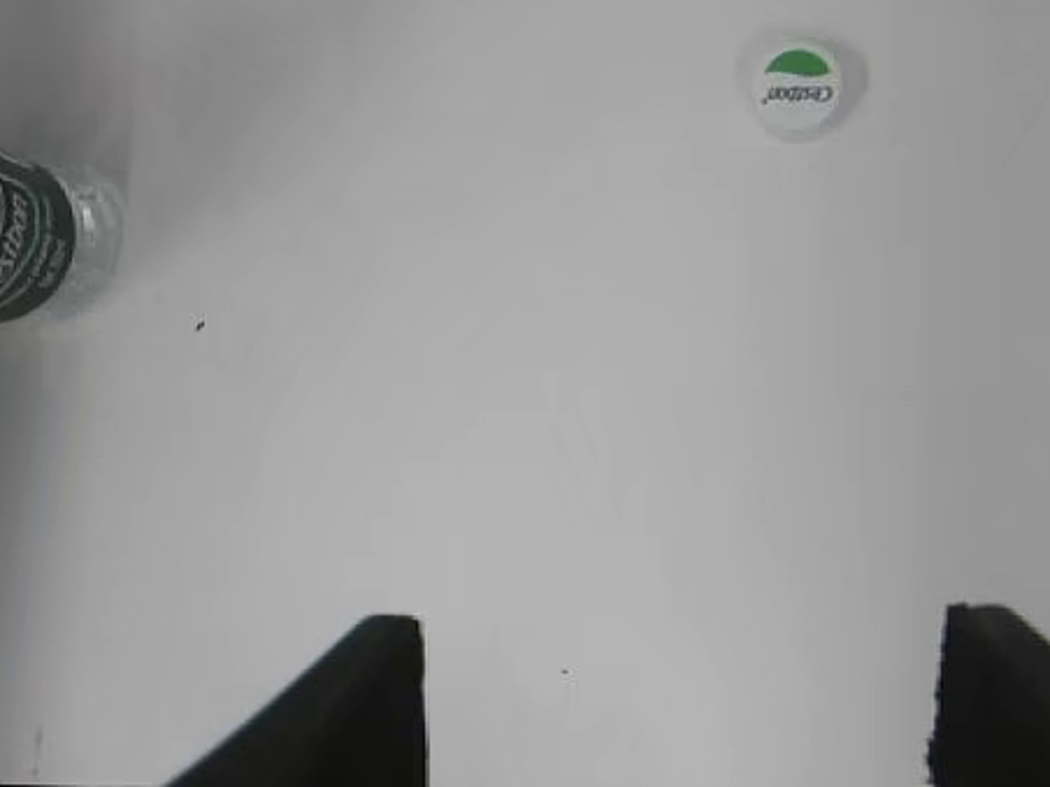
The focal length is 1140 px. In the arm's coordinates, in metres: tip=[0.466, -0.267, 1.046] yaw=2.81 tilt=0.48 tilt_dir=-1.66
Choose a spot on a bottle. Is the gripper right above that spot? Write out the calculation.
Bottle: pixel (31, 233)
Spot straight below the gripper: (764, 559)
Gap right in the picture: about -0.242 m
Gap up in the picture: about 0.109 m
Picture right, in the arm's axes = (cos(yaw), sin(yaw)) = (cos(2.81), sin(2.81)) = (-0.946, 0.326)
Picture up, in the arm's axes = (-sin(yaw), cos(yaw)) = (-0.326, -0.946)
Move = gap right * picture right + gap up * picture up = -0.242 * (-0.946, 0.326) + 0.109 * (-0.326, -0.946) = (0.193, -0.182) m
New position = tip + move = (0.466, -0.267) + (0.193, -0.182) = (0.659, -0.449) m
Distance to move = sqrt(0.193^2 + (-0.182)^2) = 0.265 m
Lined up (within 0.02 m)? 0.265 >= 0.02, so no
